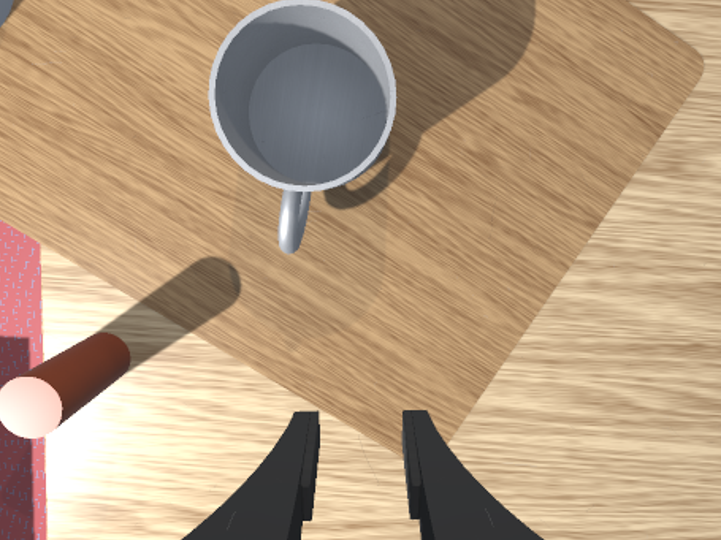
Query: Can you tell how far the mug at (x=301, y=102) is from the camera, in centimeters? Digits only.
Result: 33.0
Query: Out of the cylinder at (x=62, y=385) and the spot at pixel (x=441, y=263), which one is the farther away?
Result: spot at pixel (x=441, y=263)
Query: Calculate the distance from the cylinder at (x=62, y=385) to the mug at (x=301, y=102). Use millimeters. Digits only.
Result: 208
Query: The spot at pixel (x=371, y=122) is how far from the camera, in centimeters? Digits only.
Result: 33.1
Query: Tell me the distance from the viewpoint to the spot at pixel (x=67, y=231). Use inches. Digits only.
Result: 13.8
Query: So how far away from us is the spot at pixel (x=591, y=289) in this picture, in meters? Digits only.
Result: 0.350
